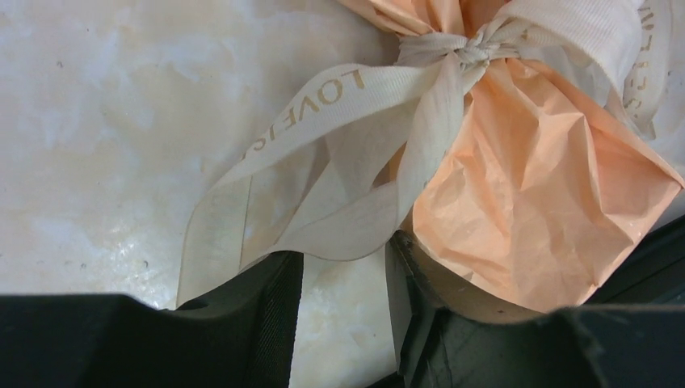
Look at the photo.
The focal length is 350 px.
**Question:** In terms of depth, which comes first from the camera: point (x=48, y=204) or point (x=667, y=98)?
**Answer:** point (x=48, y=204)

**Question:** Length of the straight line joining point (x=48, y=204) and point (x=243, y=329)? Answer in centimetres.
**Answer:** 13.1 centimeters

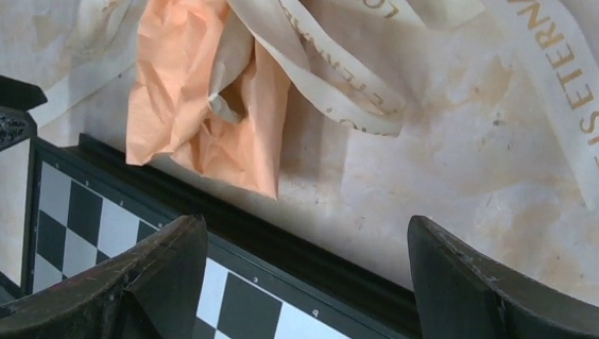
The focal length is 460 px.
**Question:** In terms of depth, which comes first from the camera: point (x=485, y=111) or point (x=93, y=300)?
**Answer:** point (x=93, y=300)

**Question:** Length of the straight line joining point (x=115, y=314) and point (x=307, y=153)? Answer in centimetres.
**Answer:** 17.5 centimeters

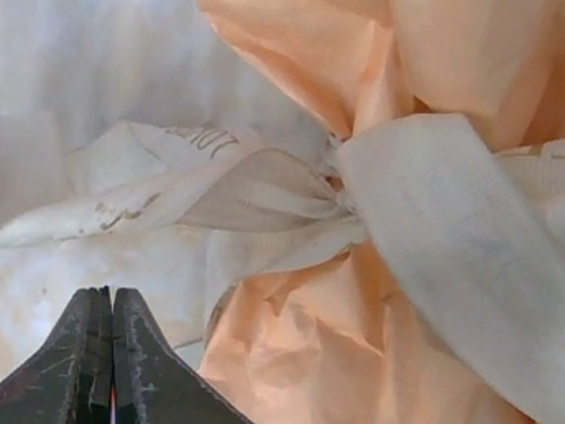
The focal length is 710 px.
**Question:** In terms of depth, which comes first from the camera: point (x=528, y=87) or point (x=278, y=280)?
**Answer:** point (x=528, y=87)

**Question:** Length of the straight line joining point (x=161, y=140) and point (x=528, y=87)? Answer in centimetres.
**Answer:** 12.3 centimeters

